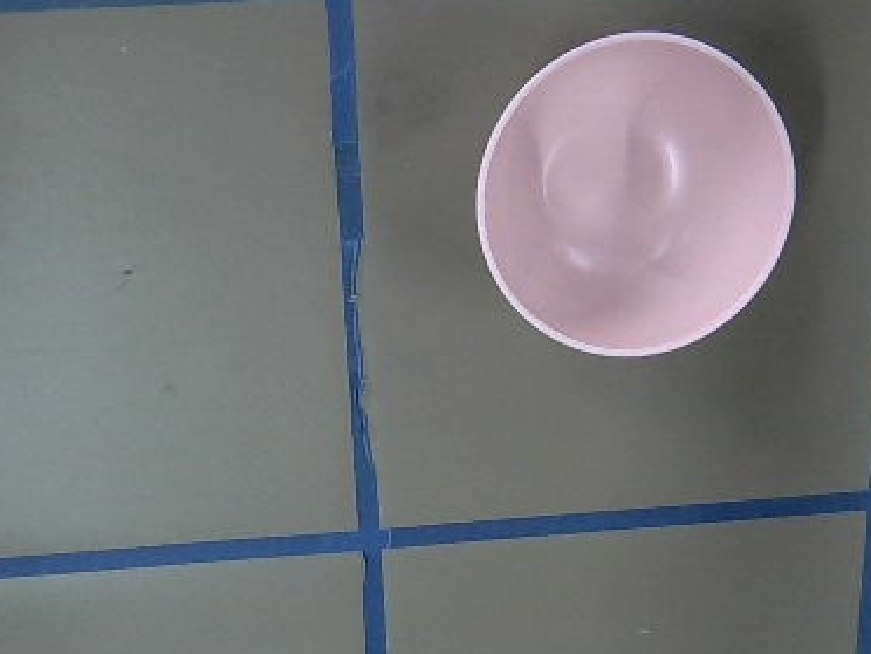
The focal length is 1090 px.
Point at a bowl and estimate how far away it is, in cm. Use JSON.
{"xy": [635, 181], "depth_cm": 44.9}
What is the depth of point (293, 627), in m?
0.497
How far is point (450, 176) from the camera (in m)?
0.446
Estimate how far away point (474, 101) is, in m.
0.438
